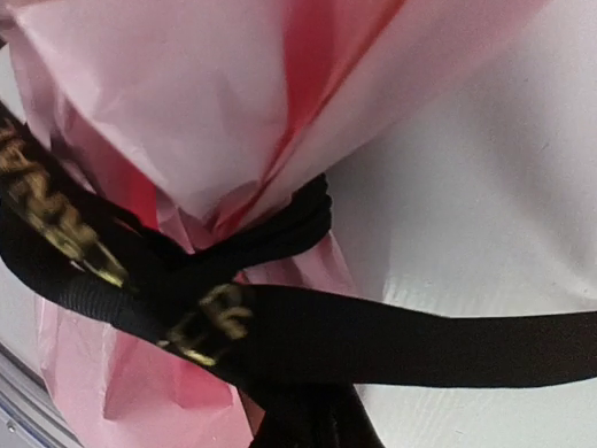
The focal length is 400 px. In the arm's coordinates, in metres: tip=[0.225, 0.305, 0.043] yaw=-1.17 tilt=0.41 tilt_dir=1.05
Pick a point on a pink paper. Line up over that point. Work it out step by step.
Pink paper: pixel (254, 97)
Where the gripper would land: (352, 294)
Offset right in the picture: about -0.010 m
Offset up in the picture: about 0.068 m
Picture right, in the arm's axes = (cos(yaw), sin(yaw)) = (cos(-1.17), sin(-1.17)) = (0.390, -0.921)
Picture up, in the arm's axes = (-sin(yaw), cos(yaw)) = (0.921, 0.390)
Move = offset right * picture right + offset up * picture up = -0.010 * (0.390, -0.921) + 0.068 * (0.921, 0.390) = (0.059, 0.036) m
New position = tip + move = (0.225, 0.305) + (0.059, 0.036) = (0.284, 0.341) m
Length of the move = sqrt(0.059^2 + 0.036^2) = 0.069 m
Lined up to begin with (within 0.02 m)? 0.069 >= 0.02, so no
